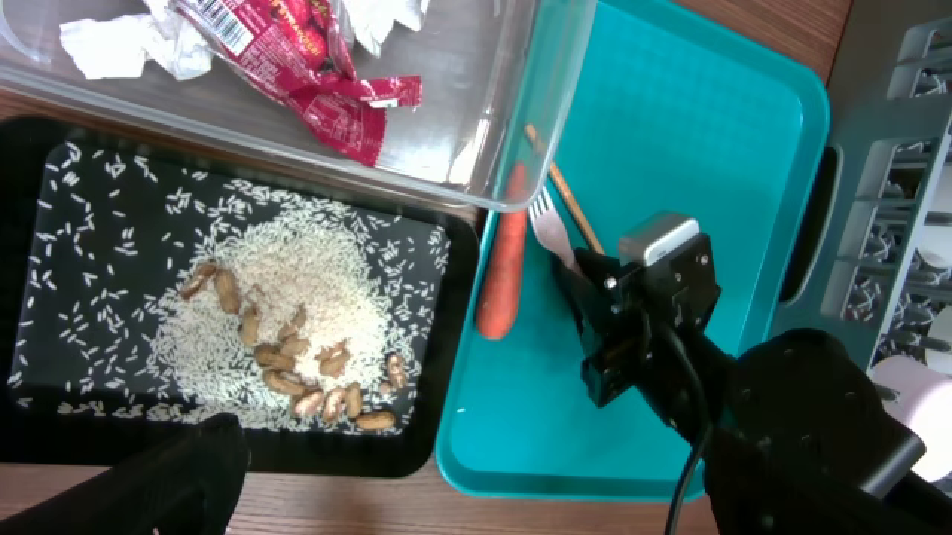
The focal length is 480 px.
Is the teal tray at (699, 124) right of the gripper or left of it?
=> Right
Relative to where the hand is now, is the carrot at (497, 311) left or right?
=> Right
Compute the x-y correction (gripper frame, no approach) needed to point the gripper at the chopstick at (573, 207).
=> Right 7.5 centimeters, then down 5.1 centimeters
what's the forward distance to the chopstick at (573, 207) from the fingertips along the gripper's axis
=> 29.0 centimeters
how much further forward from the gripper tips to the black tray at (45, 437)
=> 14.4 centimeters
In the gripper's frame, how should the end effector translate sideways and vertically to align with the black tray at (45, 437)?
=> Left 26.2 centimeters, then down 14.8 centimeters
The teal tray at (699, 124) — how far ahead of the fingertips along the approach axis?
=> 35.5 centimeters
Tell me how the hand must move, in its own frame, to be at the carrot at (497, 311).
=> Right 1.4 centimeters, then down 11.0 centimeters, then forward 23.1 centimeters
